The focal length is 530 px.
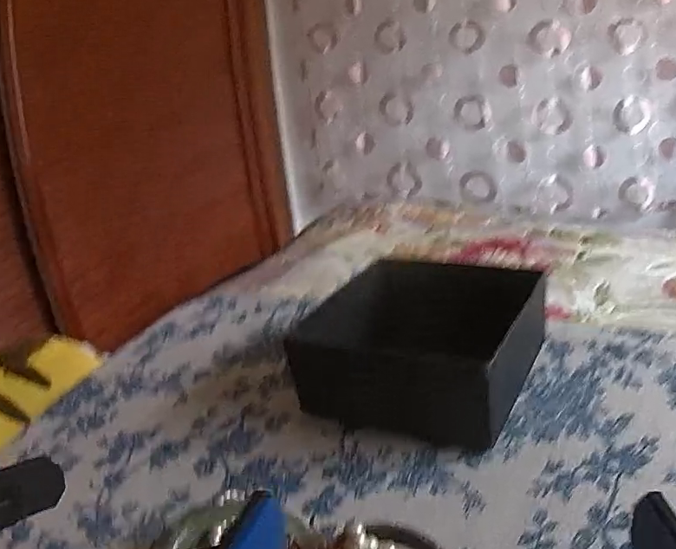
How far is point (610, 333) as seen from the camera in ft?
1.129

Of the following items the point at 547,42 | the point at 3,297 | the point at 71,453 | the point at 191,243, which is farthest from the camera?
the point at 547,42

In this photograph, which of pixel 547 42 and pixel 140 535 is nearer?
pixel 140 535

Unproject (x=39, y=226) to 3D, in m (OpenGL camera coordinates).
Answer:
(-0.565, 0.110, -0.890)

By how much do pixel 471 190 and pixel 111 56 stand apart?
5.194ft

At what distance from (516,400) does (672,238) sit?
45.61 inches

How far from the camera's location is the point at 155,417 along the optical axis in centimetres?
36.0

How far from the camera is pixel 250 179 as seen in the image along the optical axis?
1477 mm

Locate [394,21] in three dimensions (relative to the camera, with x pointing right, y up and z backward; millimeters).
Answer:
(183, 1066, -2054)

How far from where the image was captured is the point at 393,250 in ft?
4.541

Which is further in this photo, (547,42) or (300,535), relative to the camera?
(547,42)

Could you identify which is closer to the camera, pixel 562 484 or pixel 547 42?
pixel 562 484

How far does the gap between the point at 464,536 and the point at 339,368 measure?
0.116m

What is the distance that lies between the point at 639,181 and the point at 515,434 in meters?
1.954

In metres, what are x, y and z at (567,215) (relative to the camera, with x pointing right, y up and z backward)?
(0.917, 0.264, -2.030)

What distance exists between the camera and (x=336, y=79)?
226.7 centimetres

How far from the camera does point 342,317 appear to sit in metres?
0.359

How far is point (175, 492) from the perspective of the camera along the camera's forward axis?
0.283 meters

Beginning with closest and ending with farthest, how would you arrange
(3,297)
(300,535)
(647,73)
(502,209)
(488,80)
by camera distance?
1. (300,535)
2. (3,297)
3. (647,73)
4. (488,80)
5. (502,209)

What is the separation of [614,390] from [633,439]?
4.7 cm

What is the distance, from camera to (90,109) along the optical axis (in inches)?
38.50

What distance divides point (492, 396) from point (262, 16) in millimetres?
2380

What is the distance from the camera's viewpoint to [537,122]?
6.404 ft
